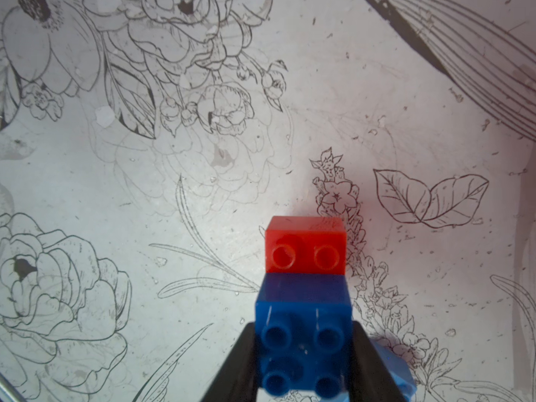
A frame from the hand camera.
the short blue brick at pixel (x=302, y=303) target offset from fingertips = Left: 1 millimetre, up: 21 millimetres, back: 4 millimetres
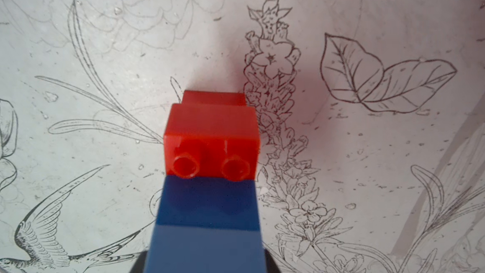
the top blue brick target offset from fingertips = Right: 1 millimetre, up: 22 millimetres, forward: 5 millimetres
